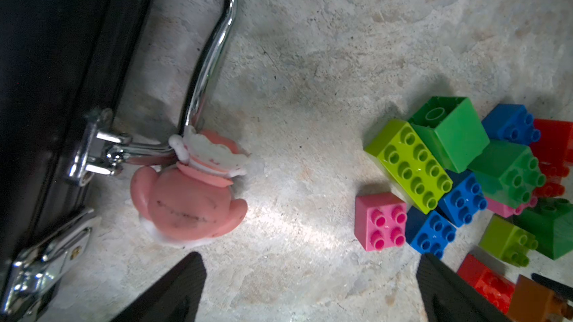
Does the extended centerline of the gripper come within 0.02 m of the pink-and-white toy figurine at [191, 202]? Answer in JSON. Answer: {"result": false}
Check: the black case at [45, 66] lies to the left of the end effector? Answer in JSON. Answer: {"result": true}
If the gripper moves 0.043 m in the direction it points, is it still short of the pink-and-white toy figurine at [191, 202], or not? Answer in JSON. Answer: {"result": false}
